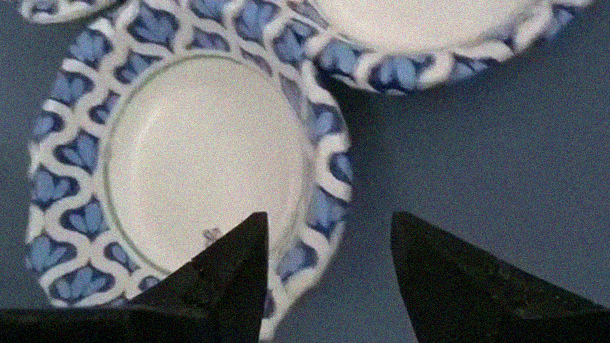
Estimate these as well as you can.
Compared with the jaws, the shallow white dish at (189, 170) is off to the left.
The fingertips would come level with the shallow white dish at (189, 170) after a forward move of 12 cm.
